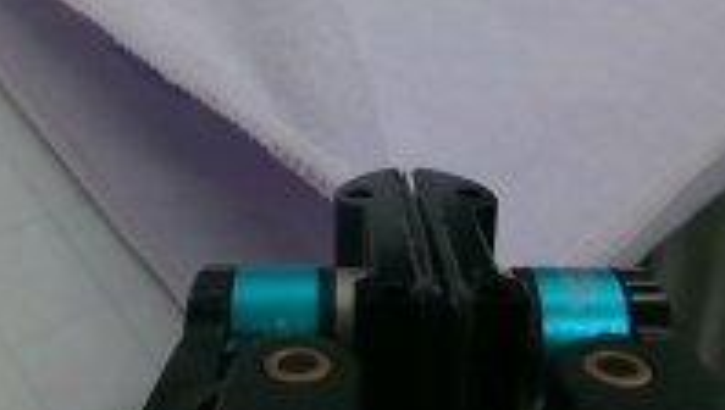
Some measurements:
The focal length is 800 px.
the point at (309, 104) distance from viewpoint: 16 centimetres.
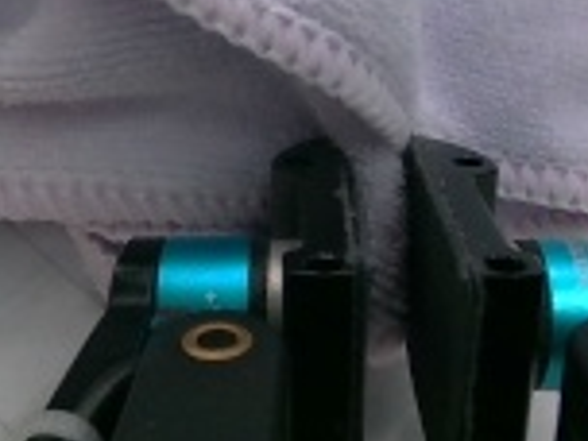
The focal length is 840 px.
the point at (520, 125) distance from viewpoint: 11 centimetres.
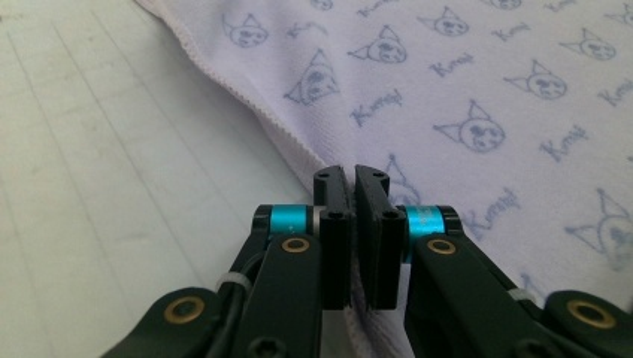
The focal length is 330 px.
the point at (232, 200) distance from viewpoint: 12 centimetres.
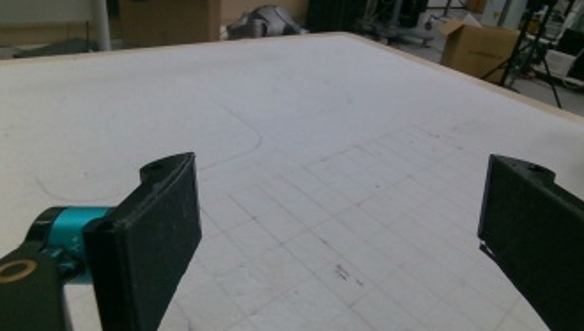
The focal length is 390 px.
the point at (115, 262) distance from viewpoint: 7 centimetres.
